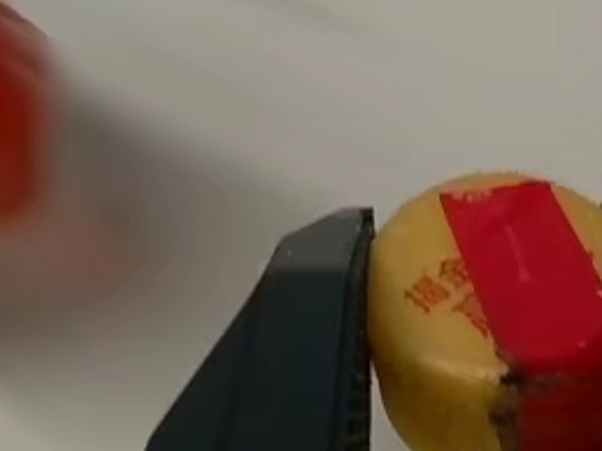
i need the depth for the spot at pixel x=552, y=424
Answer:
3.1 inches
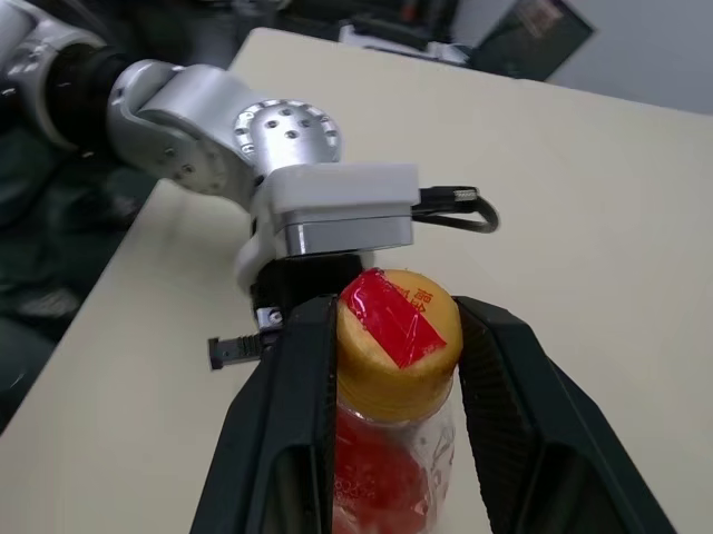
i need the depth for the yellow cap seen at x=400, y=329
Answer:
3.5 inches
